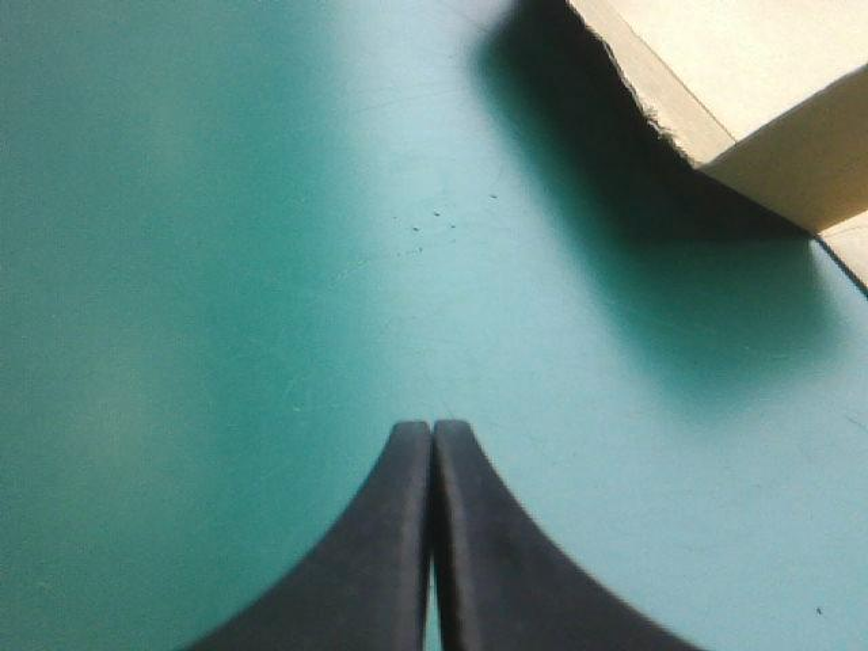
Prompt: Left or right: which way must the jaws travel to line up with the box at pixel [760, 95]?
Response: Right, that's it.

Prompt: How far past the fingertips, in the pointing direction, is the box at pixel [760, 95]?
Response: 250 millimeters from the fingertips.

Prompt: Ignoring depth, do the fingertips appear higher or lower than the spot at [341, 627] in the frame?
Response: The fingertips are higher in the frame.

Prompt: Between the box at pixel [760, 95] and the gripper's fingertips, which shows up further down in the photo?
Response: In the photo, the gripper's fingertips appear further down.

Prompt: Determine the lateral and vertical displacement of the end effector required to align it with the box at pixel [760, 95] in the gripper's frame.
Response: Shift 167 millimeters to the right and 44 millimeters up.

